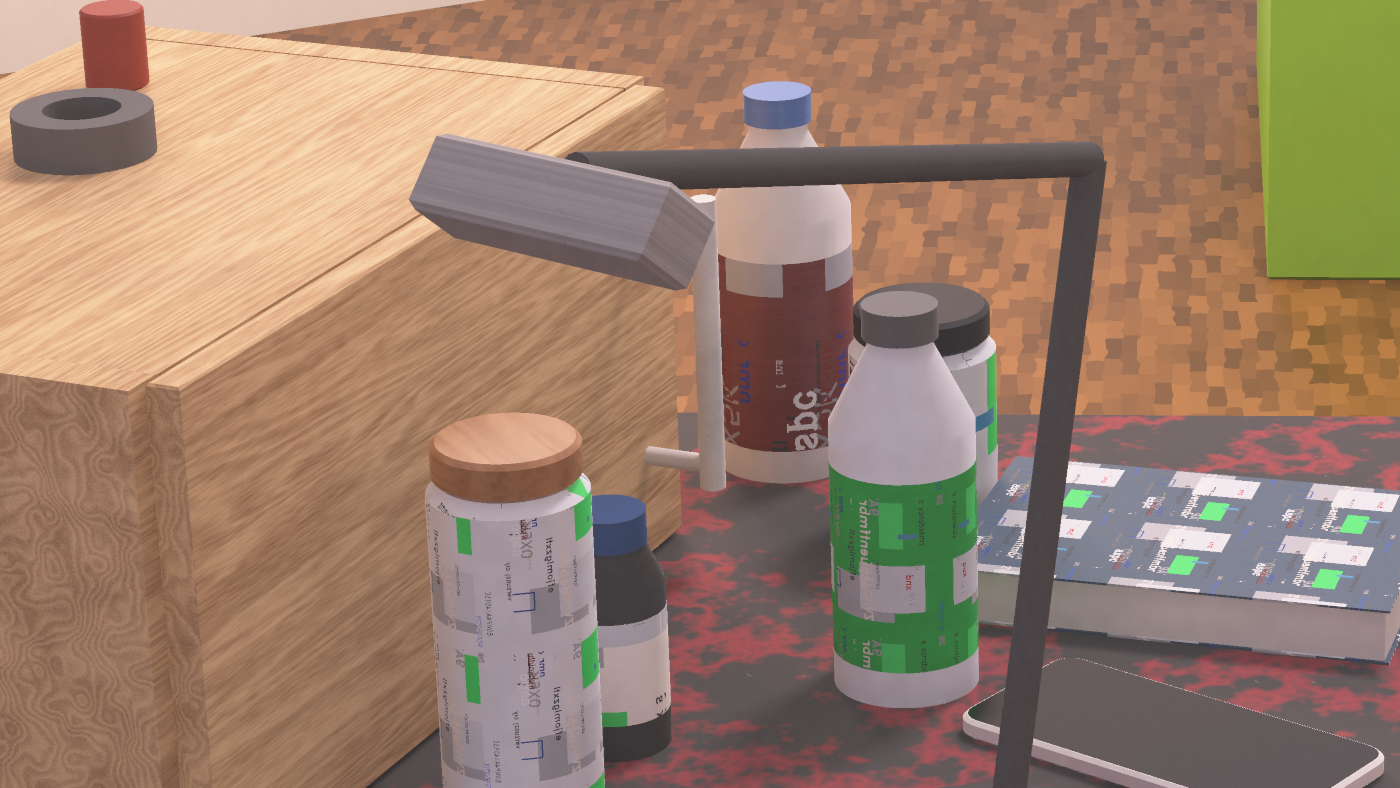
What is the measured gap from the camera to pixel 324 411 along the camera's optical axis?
1.54 m

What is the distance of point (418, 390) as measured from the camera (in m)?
1.61

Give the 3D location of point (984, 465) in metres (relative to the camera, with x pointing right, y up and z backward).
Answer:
(0.121, -0.030, -1.806)

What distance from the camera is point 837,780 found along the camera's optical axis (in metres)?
1.61

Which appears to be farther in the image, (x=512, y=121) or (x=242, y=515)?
(x=512, y=121)

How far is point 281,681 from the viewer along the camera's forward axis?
1540 millimetres

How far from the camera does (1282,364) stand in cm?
383.6

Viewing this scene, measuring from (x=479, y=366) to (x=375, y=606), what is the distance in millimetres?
111

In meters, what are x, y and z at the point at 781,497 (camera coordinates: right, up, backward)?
(0.036, -0.046, -1.875)

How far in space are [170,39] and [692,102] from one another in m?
2.82

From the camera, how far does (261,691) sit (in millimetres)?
1528

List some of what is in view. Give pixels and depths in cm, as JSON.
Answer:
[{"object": "phone", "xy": [1172, 736], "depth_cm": 161.3}]

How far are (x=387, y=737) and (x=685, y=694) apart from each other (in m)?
0.13

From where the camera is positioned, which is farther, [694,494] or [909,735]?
[694,494]

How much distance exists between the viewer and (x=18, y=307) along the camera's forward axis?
1537mm

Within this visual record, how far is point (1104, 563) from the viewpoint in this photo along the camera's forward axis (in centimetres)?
173.3

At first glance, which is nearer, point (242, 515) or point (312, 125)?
point (242, 515)

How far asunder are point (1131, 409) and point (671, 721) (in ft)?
7.01
